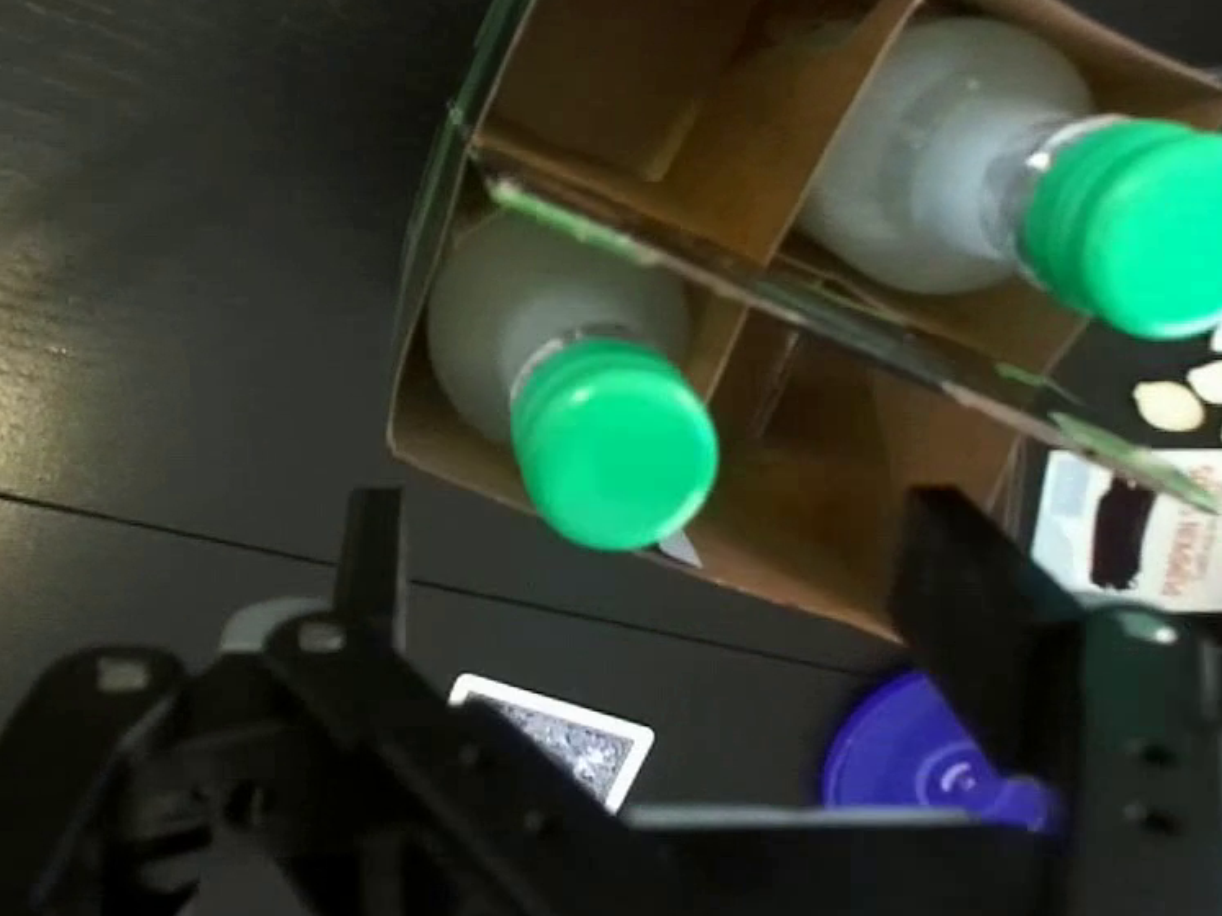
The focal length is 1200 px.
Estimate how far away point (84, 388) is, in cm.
32.4
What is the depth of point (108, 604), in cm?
34.7
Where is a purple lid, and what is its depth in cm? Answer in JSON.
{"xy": [900, 761], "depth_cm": 36.5}
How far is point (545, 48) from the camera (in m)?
0.286
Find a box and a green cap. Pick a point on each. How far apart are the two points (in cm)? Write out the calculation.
Box: pixel (646, 115), depth ≈ 29.1 cm
Green cap: pixel (1155, 229), depth ≈ 15.8 cm
Difference across the image ≈ 6.5 cm
Depth difference = 29.1 - 15.8 = 13.3 cm
Straight-line distance = sqrt(difference across the image^2 + depth difference^2) = sqrt(6.5^2 + 13.3^2) = 14.8 cm
